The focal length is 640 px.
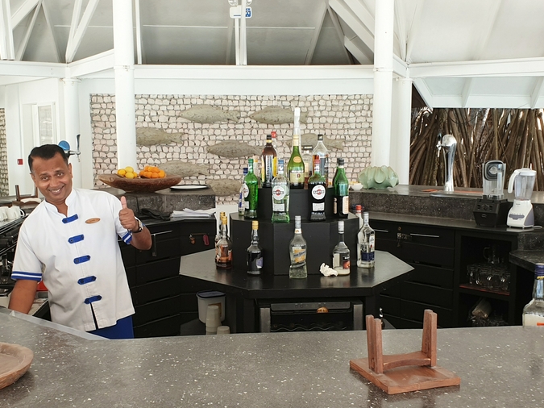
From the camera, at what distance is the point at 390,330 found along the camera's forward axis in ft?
7.08

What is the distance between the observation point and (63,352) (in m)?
1.90

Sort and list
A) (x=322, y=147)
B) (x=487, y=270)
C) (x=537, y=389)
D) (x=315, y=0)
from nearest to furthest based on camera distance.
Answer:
(x=537, y=389) → (x=322, y=147) → (x=487, y=270) → (x=315, y=0)

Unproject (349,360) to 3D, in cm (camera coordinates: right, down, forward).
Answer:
(22, 45, 183)

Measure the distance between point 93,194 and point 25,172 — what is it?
961 cm

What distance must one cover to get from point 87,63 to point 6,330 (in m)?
8.28

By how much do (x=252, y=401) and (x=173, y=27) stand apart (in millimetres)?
10006

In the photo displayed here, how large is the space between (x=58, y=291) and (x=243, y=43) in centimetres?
786

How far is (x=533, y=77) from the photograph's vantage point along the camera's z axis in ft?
36.9

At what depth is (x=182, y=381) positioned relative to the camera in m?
1.68

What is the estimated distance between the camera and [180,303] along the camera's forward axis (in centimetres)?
557

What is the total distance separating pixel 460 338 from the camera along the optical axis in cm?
207

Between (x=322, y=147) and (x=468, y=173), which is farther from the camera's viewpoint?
(x=468, y=173)

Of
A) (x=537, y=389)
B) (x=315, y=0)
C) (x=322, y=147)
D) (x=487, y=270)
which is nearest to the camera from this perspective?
(x=537, y=389)

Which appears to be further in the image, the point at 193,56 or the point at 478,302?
the point at 193,56

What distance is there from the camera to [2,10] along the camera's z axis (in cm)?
906

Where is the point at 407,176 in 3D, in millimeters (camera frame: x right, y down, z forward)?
(2235, -447, 10536)

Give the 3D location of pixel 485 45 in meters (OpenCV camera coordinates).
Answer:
(3.16, -2.35, 9.46)

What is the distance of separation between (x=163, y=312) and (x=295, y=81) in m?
6.19

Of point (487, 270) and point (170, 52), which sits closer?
point (487, 270)

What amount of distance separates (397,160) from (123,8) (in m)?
5.20

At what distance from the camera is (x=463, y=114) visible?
12.1 m

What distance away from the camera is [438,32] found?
9318 mm
